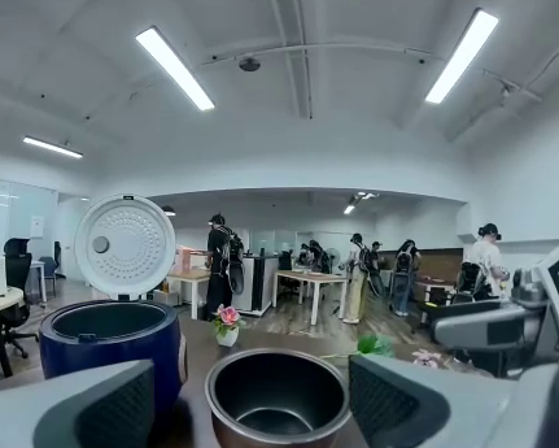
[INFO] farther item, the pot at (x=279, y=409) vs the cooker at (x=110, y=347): pot
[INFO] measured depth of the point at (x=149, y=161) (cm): 367.0
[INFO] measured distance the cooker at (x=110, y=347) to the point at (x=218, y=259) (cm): 227.0
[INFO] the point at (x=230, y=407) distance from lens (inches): 10.0
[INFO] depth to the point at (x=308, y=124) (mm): 3217
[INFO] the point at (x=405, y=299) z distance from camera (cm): 331.2
